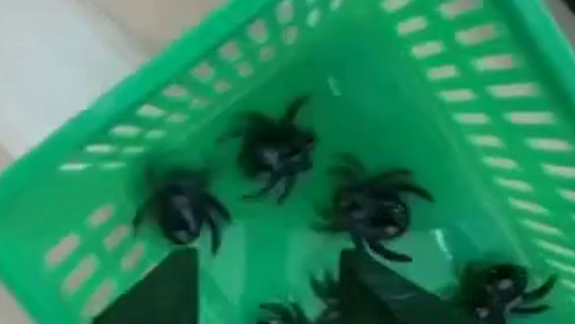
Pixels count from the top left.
Current distance from fingertips to the black plastic spider at (x=276, y=149)? (in centimeters) Answer in JSON.
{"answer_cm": 5.6}
